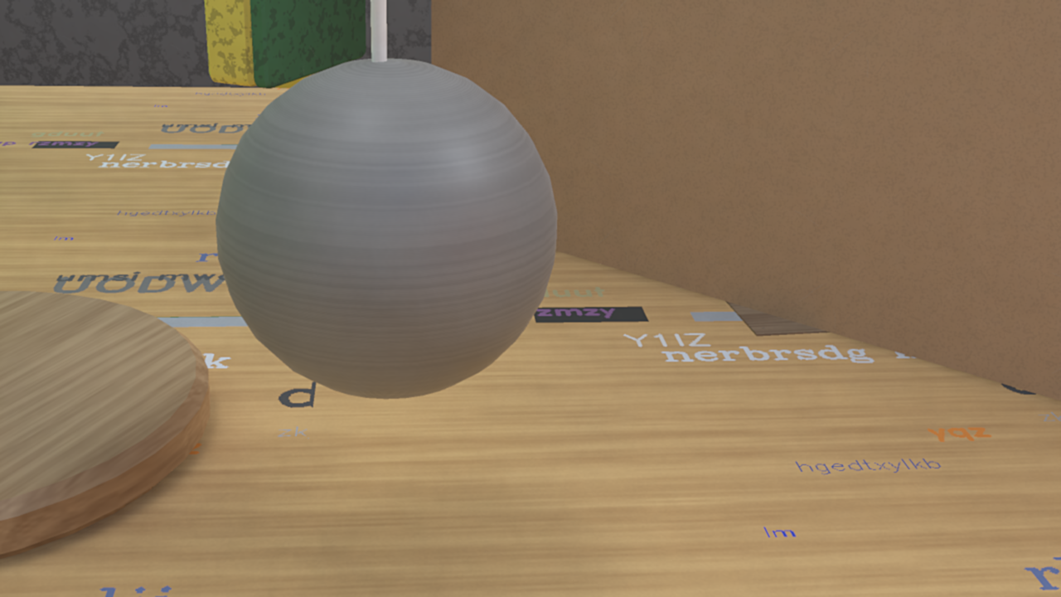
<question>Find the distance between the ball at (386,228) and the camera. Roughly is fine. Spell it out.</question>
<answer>Nine inches</answer>
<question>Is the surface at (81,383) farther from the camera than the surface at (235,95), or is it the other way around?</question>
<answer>The surface at (235,95)</answer>
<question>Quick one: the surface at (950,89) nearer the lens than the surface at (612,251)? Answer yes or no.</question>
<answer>Yes</answer>
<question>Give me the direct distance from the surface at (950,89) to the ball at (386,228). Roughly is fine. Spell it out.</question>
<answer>Eight inches</answer>
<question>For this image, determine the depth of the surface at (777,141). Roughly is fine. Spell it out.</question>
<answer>Sixteen inches</answer>
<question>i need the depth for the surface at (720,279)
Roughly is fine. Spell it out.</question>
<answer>Seventeen inches</answer>
